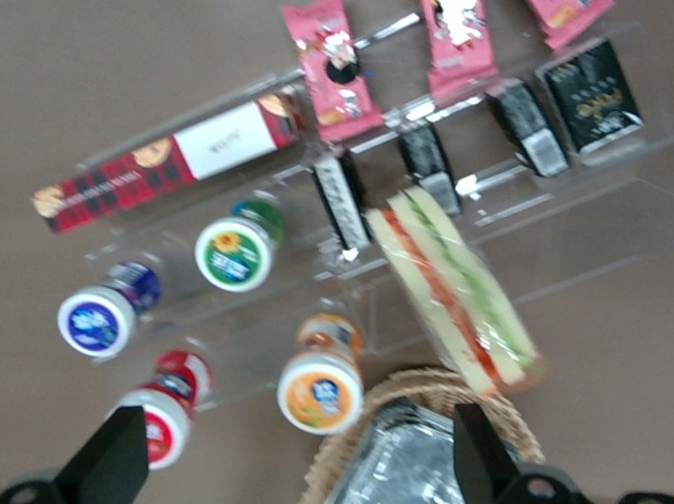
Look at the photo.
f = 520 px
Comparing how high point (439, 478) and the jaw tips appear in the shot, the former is lower.
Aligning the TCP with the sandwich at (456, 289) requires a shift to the right.
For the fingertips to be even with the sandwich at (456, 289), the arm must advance 18.4cm.
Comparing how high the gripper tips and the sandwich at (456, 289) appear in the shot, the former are lower.
